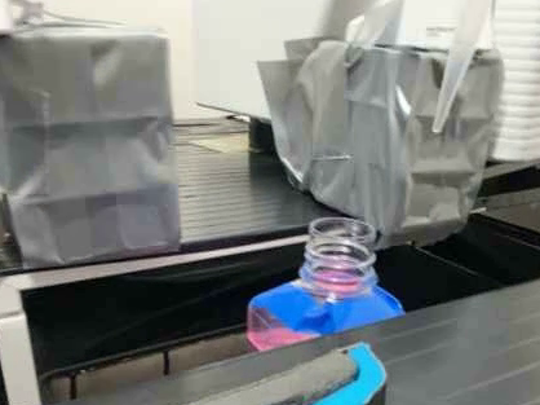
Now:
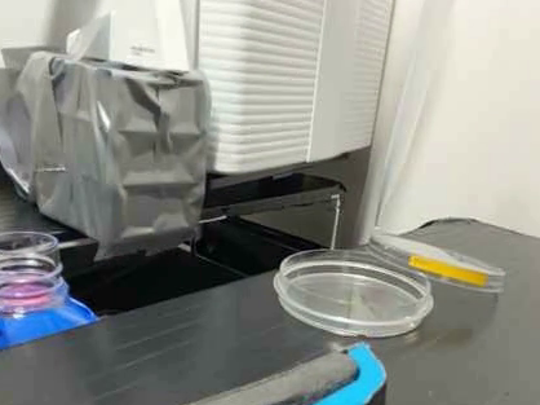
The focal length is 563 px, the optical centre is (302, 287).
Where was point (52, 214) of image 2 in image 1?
[330, 202]
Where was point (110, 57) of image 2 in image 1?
[397, 41]
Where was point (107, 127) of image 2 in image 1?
[406, 112]
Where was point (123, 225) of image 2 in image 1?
[404, 214]
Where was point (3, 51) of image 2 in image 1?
[285, 43]
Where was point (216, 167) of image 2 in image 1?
[495, 154]
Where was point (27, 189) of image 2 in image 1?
[300, 178]
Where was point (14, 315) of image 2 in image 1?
[328, 299]
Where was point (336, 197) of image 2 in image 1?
out of view
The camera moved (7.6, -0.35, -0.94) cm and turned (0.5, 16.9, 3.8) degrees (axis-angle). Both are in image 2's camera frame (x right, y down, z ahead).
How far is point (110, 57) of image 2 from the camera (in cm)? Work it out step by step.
In image 1: (397, 41)
Lens distortion: small
Corrected for the turn = (397, 41) rotated by (-0.5, -16.9, -3.8) degrees = (213, 47)
Parallax in x = 213 - 110 = 103 px
Pixels from centre = 213 - 302 = -89 px
Depth = (focal length * move right - pixels from centre * move ahead) / parallax = (563 * 7.6 - (-89) * (-0.94)) / 103 = (4278.8 - 83.66) / 103 = 4195.14 / 103 = 40.7 cm
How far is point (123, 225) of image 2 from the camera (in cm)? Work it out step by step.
In image 1: (404, 214)
Lens distortion: small
Corrected for the turn = (404, 214) rotated by (-0.5, -16.9, -3.8) degrees = (232, 219)
Parallax in x = 232 - 123 = 109 px
Pixels from centre = 232 - 302 = -70 px
Depth = (focal length * move right - pixels from centre * move ahead) / parallax = (563 * 7.6 - (-70) * (-0.94)) / 109 = (4278.8 - 65.8) / 109 = 4213 / 109 = 38.7 cm
